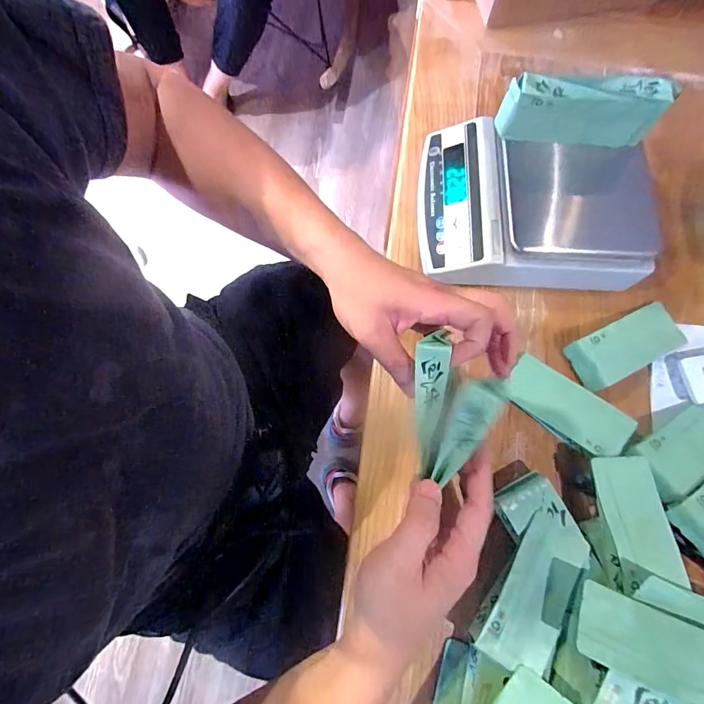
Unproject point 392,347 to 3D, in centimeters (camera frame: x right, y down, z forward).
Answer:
(2.9, -0.3, 29.5)

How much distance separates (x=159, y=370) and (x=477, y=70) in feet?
1.86

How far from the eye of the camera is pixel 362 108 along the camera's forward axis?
1387 mm

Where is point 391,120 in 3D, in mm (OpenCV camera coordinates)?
(134, -786, 1366)

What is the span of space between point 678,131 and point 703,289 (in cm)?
21.9

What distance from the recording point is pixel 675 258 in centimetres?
48.1

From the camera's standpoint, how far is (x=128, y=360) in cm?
26.9

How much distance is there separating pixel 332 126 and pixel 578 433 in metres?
1.38

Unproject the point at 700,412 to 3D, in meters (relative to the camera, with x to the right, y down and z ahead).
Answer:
(0.366, 0.063, 0.422)

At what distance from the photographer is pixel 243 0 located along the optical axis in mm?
993

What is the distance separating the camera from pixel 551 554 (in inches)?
14.57

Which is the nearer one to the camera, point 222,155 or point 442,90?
point 222,155

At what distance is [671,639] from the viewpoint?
316 millimetres

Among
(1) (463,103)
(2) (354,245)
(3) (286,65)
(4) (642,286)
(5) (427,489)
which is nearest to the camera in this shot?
(5) (427,489)

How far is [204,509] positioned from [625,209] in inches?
21.51

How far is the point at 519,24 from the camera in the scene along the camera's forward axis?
0.56 metres

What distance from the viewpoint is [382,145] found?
139.5 cm

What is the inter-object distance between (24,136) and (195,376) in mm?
198

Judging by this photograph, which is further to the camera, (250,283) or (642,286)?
(250,283)

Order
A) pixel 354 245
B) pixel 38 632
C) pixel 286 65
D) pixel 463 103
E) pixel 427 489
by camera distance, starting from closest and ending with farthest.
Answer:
pixel 38 632
pixel 427 489
pixel 354 245
pixel 463 103
pixel 286 65

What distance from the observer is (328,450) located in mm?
1067

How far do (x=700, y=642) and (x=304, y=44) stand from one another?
164.8cm

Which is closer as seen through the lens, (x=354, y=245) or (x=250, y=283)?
(x=354, y=245)
